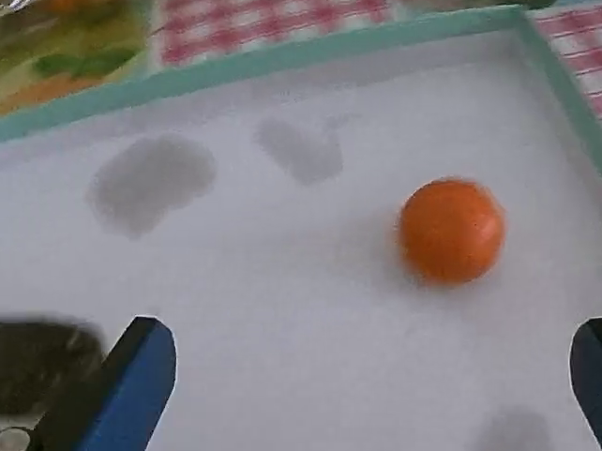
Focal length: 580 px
The width of the small orange seen at column 452, row 227 is 3.5 cm.
The estimated depth of the white tray seen at column 358, row 429 from the camera is 17.1 cm.
The real-world distance between the white tray seen at column 358, row 429 and the small orange seen at column 452, row 227 is approximately 7.2 cm.
